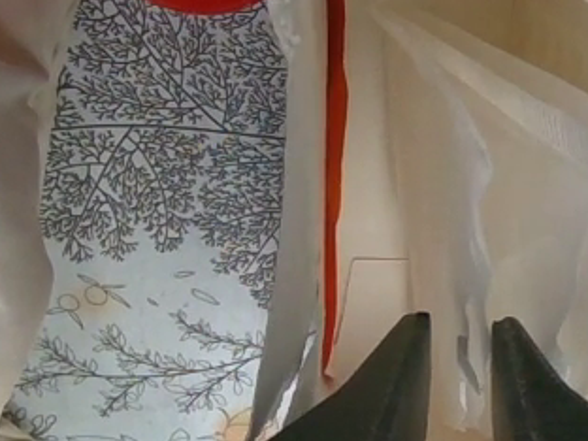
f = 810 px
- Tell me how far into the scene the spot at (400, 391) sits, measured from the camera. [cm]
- Maybe 10.4 centimetres.
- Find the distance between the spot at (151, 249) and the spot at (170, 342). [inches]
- approx 1.3 inches
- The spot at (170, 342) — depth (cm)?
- The depth is 27.3 centimetres.
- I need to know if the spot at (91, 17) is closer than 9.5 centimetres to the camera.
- no
